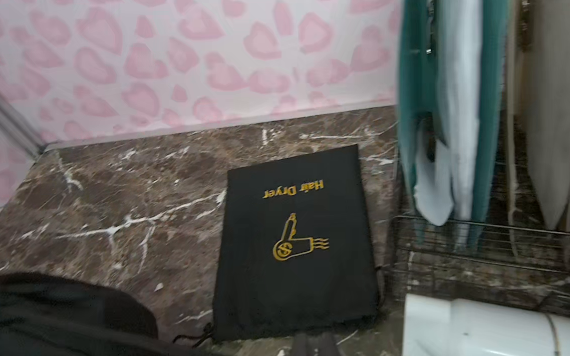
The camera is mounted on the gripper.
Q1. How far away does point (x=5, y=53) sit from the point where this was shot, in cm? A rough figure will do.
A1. 62 cm

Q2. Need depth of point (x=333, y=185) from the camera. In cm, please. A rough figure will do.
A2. 48 cm

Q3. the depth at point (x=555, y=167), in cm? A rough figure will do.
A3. 28 cm

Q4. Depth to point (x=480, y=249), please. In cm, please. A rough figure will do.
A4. 38 cm

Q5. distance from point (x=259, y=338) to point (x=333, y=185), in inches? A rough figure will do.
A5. 8 in

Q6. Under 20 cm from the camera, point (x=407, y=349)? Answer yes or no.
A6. no

